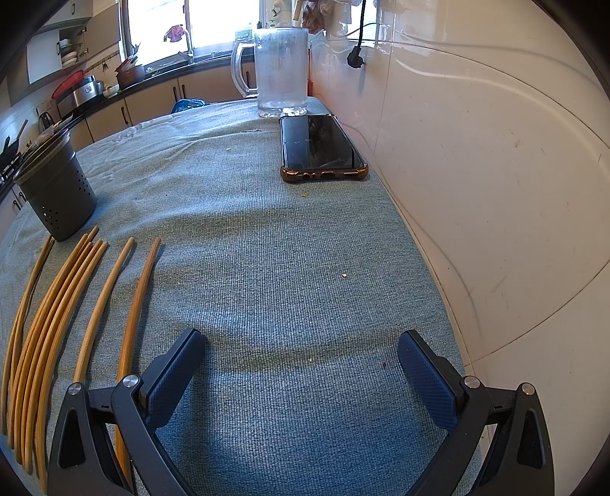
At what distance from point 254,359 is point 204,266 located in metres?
0.07

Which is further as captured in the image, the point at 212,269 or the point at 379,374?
the point at 212,269

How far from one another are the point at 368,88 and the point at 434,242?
0.37m

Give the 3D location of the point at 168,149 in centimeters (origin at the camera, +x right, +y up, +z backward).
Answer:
(-17.3, 14.9, -24.5)

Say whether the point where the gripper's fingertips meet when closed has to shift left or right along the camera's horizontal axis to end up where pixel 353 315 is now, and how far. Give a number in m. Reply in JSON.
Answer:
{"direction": "right", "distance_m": 0.027}

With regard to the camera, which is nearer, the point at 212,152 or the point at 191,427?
the point at 191,427

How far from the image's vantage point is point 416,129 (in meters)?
0.29

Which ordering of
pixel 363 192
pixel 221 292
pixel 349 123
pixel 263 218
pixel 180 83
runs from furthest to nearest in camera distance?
pixel 180 83 → pixel 349 123 → pixel 363 192 → pixel 263 218 → pixel 221 292

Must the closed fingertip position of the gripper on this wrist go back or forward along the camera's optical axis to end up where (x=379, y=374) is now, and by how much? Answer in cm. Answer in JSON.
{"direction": "back", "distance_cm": 2.8}

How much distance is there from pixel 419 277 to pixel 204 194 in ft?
0.59

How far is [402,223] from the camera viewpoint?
0.17 meters

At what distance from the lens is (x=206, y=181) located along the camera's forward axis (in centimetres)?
19.7

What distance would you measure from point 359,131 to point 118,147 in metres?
0.54

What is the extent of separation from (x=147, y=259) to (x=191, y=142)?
193mm

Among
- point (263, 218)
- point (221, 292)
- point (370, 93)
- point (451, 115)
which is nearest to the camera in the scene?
point (221, 292)

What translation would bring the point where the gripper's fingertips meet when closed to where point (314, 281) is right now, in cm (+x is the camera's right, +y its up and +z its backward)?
(0.7, 2.6, -0.5)

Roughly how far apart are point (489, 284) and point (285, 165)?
257mm

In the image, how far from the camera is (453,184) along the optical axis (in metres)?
0.25

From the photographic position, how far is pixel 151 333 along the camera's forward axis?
11.0 cm

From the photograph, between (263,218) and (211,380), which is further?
(263,218)

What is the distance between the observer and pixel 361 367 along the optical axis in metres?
0.10

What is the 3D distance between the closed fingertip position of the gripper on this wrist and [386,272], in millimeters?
61

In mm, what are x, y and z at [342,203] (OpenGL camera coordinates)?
(33, 47, -177)

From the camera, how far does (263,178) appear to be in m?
0.20

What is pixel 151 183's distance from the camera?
0.20 m

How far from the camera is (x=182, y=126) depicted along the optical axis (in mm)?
304

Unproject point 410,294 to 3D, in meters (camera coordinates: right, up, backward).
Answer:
(0.066, -0.019, -0.128)
